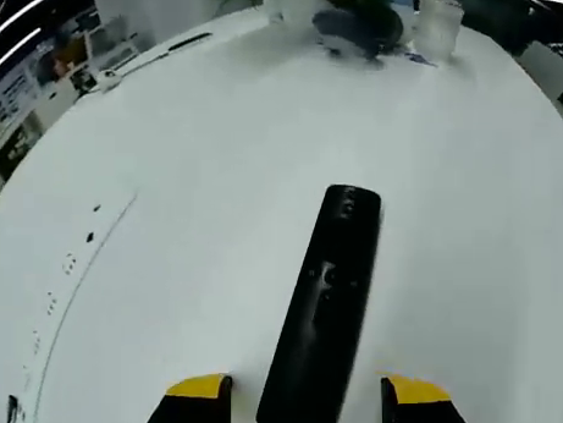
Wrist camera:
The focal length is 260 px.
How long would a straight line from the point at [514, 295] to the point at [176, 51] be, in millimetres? 733 mm
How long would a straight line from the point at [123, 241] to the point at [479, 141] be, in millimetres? 365 mm
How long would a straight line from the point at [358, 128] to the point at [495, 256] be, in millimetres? 167 mm
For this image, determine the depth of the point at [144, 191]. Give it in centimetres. 21.8 cm
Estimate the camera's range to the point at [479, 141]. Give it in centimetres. 21.9 cm
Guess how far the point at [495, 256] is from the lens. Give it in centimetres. 14.2 cm
